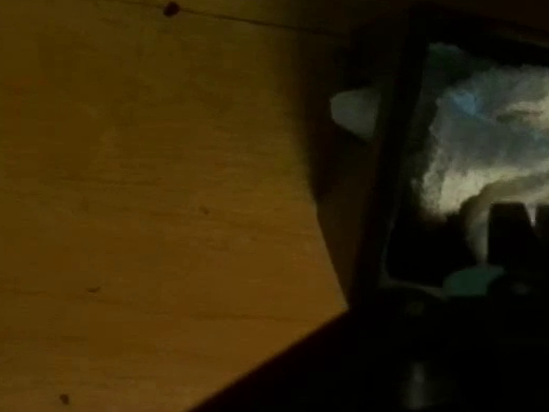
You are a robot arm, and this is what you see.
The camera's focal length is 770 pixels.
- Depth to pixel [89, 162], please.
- Somewhere near 12.7 inches.
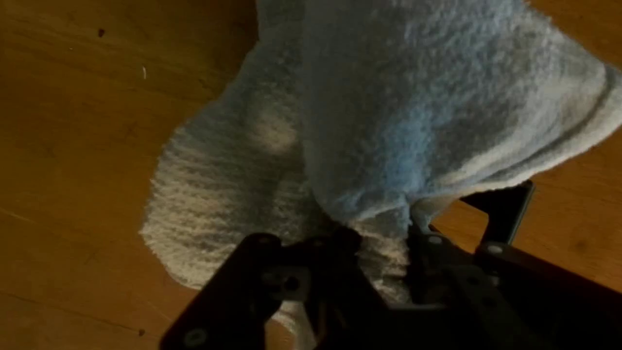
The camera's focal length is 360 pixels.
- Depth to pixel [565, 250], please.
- Somewhere near 11.7 inches.
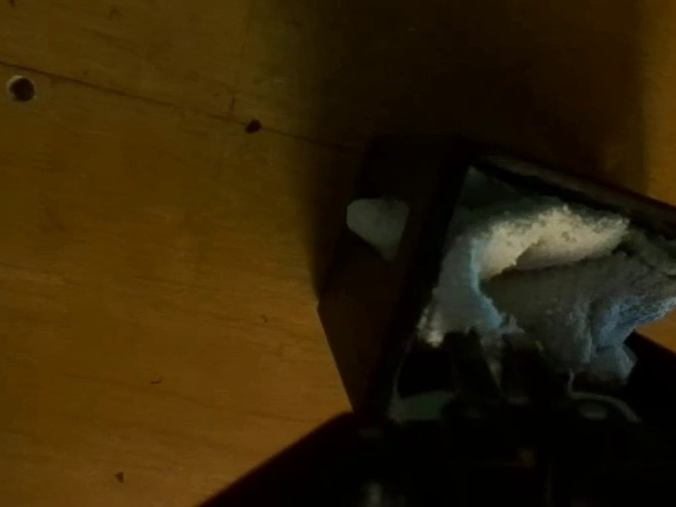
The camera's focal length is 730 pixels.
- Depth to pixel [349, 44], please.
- Somewhere near 11.9 inches.
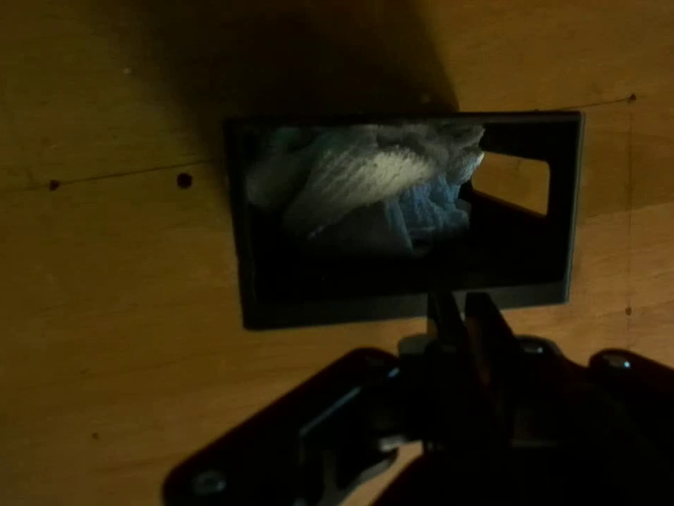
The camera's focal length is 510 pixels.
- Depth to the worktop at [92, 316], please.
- Somewhere near 12.8 inches.
